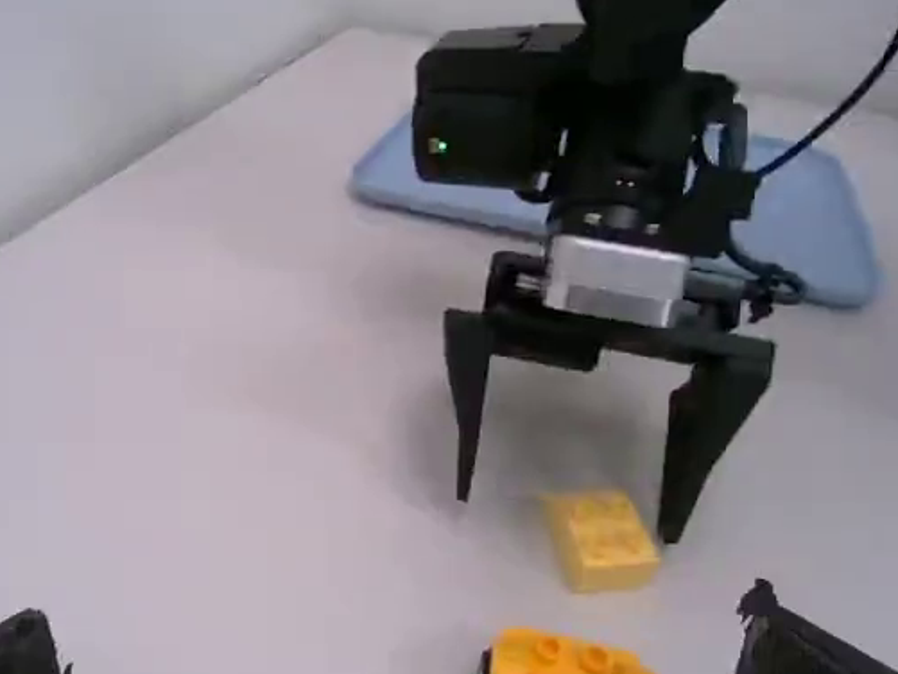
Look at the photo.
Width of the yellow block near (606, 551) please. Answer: Around 0.036 m
